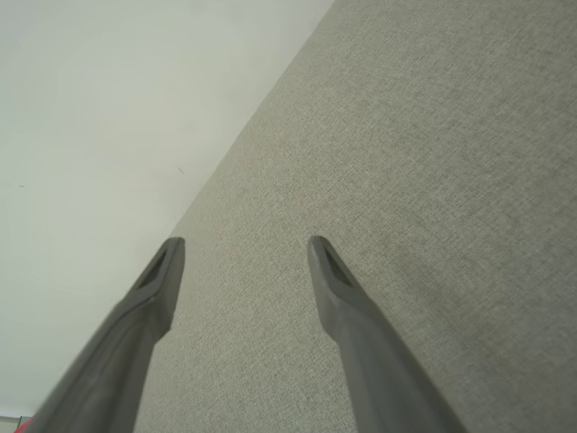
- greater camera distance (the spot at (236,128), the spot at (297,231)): the spot at (236,128)
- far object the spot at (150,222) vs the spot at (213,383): the spot at (150,222)
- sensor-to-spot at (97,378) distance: 5.8 centimetres
